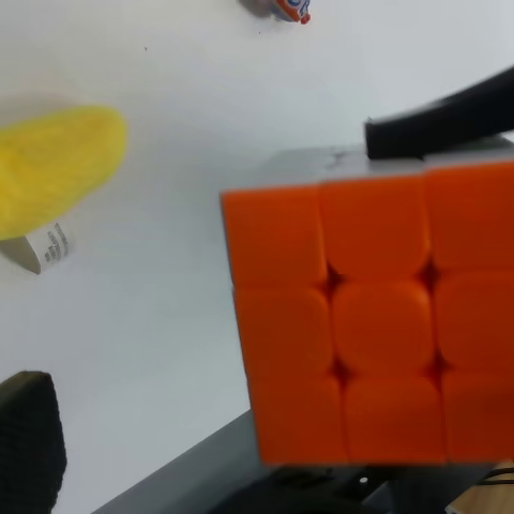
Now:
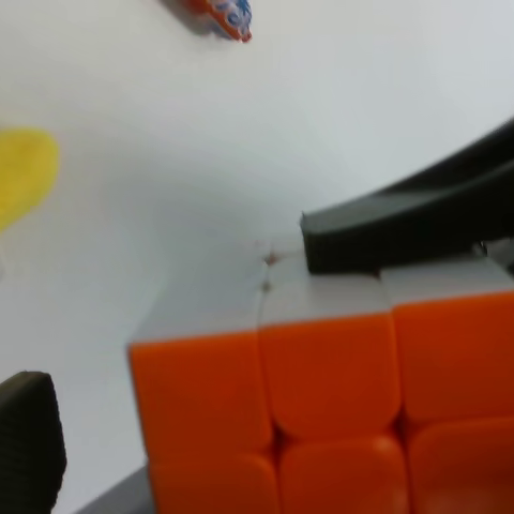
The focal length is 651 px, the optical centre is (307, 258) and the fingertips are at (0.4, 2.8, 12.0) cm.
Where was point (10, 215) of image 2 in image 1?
[82, 188]
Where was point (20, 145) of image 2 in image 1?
[93, 120]
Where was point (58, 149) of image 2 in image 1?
[127, 127]
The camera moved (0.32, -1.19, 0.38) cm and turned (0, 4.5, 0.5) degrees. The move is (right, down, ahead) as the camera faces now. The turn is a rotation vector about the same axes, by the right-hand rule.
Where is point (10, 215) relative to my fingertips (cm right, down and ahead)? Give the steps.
Match in image 1: (82, 188)
Lens distortion: small
Without the rotation = (82, 188) rotated by (0, -4.5, -0.5) degrees = (22, 188)
Parallax in y = 188 - 215 = -27 px
Pixels from centre = 188 - 258 = -70 px
Depth = (focal length · move down - pixels from centre · move ahead) / parallax = (651 · (-1.19) - (-70) · 0.38) / (-27) = (-774.69 - (-26.6)) / (-27) = -748.09 / (-27) = 27.7 cm
Right of the camera = (x - centre x) · depth / focal length = (10 - 307) · 27.7 / 651 = -12.6 cm
Down from the camera = (y - centre y) · depth / focal length = (215 - 258) · 27.7 / 651 = -1.8 cm
From the fingertips = (right, down, depth) - fingertips = (-12.6, -1.8, 27.7) - (0.4, 2.8, 12.0) = (-13.0, -4.6, 15.7) cm
Between the fingers? no
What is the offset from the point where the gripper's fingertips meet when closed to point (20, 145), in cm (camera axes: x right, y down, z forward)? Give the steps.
Match in image 1: (93, 120)
Lens distortion: small
Without the rotation = (93, 120) rotated by (0, -4.5, -0.5) degrees = (33, 118)
Parallax in y = 118 - 145 = -27 px
Pixels from centre = 118 - 258 = -140 px
Depth = (focal length · move down - pixels from centre · move ahead) / parallax = (651 · (-1.19) - (-140) · 0.38) / (-27) = (-774.69 - (-53.2)) / (-27) = -721.49 / (-27) = 26.7 cm
Right of the camera ≈ -11.6 cm
Down from the camera ≈ -4.6 cm
From the fingertips = (right, down, depth) - fingertips = (-11.6, -4.6, 26.7) - (0.4, 2.8, 12.0) = (-12.0, -7.4, 14.7) cm
Between the fingers? no
